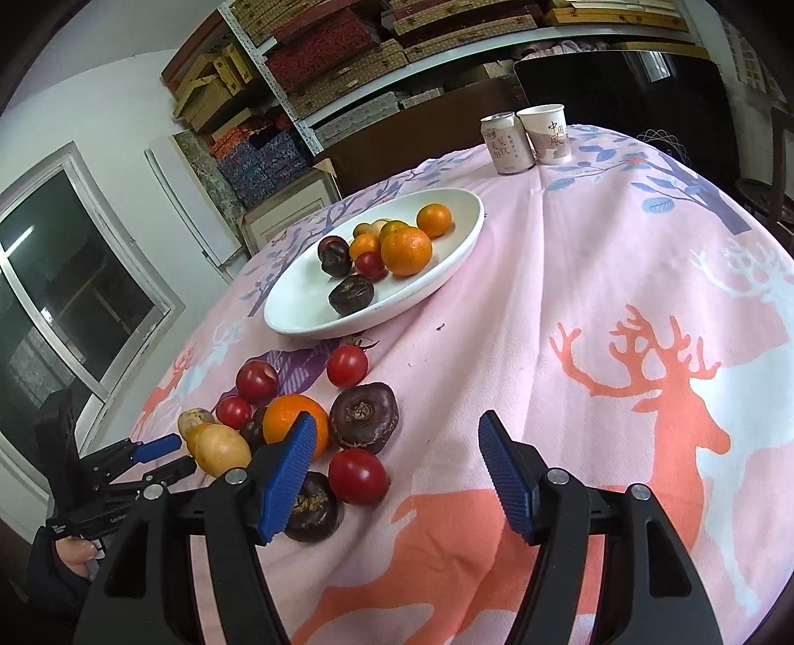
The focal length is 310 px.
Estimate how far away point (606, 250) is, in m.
0.18
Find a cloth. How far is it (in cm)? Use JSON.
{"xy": [619, 307], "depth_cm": 15.3}
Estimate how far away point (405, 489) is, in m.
0.13
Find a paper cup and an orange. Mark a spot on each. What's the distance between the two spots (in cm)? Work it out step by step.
Paper cup: at (544, 122), depth ≈ 30.1 cm
Orange: at (406, 251), depth ≈ 25.8 cm
Difference in the image plane ≈ 28.8 cm
Depth difference = 30.1 − 25.8 = 4.3 cm
Straight-line distance = √(difference in the image plane² + depth difference²) = √(28.8² + 4.3²) = 29.1 cm
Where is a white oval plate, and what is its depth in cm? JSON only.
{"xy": [298, 310], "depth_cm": 32.4}
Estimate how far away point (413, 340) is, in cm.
22.4
